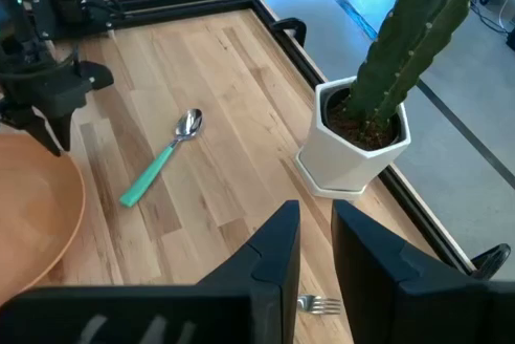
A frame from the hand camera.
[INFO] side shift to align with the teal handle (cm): left by 22.3
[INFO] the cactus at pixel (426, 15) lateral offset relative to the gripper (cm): right by 11.4
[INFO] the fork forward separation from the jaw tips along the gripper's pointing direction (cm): 25.2
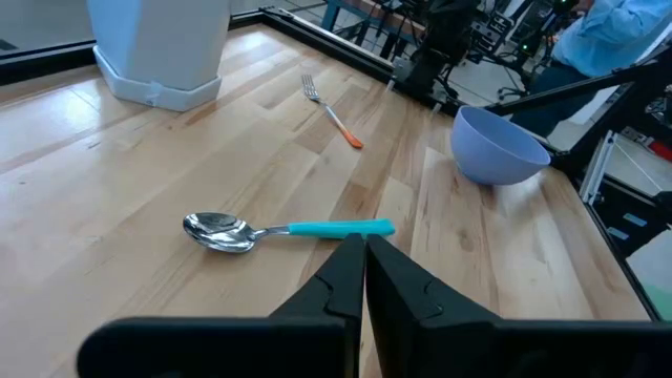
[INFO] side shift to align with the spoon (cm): left by 10.0
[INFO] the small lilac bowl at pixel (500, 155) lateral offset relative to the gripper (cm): right by 20.3
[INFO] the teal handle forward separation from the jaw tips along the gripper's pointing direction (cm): 18.1
